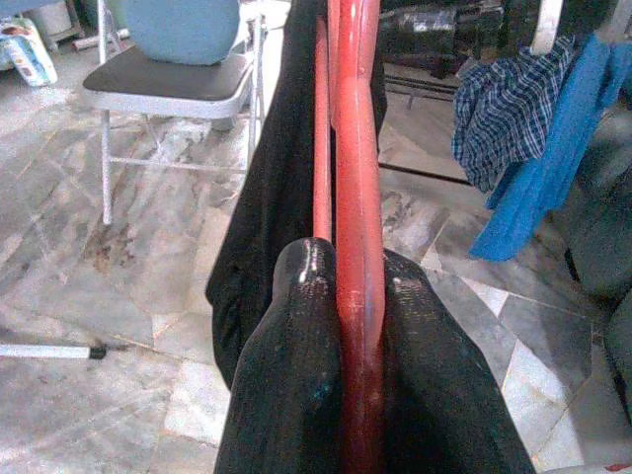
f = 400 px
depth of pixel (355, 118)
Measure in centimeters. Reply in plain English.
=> The distance from the camera to pixel (355, 118) is 8.3 centimeters.
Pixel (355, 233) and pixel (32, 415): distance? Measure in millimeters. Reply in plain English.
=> Pixel (355, 233) and pixel (32, 415) are 1001 millimeters apart.
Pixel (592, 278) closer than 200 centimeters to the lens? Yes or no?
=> Yes
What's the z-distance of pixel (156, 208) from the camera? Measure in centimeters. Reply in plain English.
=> Measured from the camera, pixel (156, 208) is 122.1 centimeters away.
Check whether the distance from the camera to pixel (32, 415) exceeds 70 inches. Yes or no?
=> No
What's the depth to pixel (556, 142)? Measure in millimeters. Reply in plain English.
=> From the viewpoint of this photo, pixel (556, 142) is 825 millimeters away.
